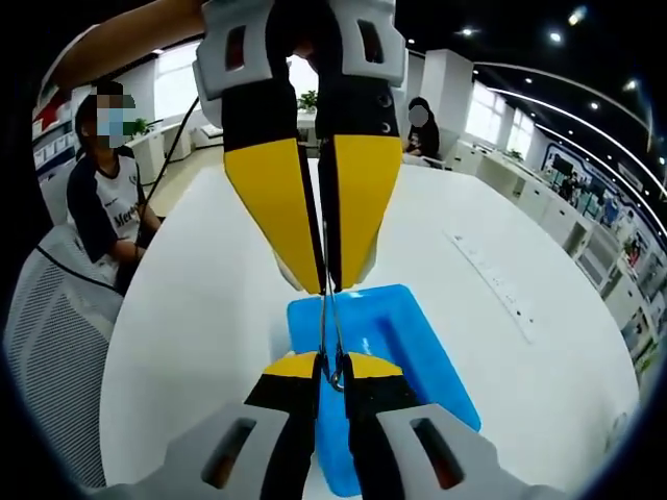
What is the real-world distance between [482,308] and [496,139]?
220.52 inches

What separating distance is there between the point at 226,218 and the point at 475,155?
3.157m

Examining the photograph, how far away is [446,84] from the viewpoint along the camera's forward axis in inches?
107.54

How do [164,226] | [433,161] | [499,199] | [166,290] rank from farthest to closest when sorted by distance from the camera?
[433,161] > [499,199] > [164,226] > [166,290]

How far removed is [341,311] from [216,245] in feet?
0.761

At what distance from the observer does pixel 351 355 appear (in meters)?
0.098

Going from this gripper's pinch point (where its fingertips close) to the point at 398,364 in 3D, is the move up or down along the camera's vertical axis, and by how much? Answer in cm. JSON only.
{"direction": "down", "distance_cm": 5.0}

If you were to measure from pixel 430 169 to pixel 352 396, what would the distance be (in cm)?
93.0

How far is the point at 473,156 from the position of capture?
239.4 cm

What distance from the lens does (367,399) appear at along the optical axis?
0.215ft

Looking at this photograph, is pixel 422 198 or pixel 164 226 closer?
pixel 164 226

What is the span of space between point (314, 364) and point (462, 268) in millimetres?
331

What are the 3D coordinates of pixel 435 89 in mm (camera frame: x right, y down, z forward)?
(1780, -2979, 2833)

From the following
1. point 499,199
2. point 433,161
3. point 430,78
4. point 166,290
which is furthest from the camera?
point 430,78

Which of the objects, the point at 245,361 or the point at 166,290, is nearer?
the point at 245,361

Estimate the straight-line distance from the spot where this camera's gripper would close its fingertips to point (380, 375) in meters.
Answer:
0.049

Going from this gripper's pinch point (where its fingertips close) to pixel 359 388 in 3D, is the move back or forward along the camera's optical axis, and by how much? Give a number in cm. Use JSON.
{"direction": "back", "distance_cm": 5.3}

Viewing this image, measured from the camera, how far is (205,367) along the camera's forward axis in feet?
0.564

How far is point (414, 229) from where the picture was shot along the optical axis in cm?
40.8

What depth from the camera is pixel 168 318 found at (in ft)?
0.663

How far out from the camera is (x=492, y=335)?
23.0cm

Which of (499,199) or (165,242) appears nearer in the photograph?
(165,242)

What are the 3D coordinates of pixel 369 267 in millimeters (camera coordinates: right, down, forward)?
(11, 4, 71)

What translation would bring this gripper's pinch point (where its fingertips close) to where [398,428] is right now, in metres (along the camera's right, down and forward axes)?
(0.015, -0.010, -0.077)

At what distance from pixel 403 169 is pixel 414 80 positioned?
4.010 m

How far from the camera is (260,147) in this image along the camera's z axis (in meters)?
0.052

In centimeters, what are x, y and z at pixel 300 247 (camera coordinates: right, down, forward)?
(-1.0, -0.2, 6.2)
